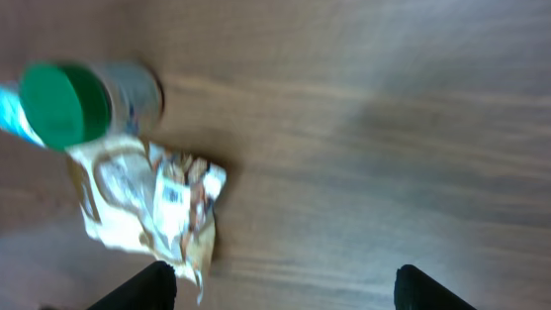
Scanning the image from right to left, is the packet near [148, 187] passed before the green lid?

yes

As a diptych made by cutting this image in two, which panel omits the green lid, right or left?

right

If the photo were read like a map with north at the top, which of the green lid or the packet near [148, 187] would be further south?

the packet

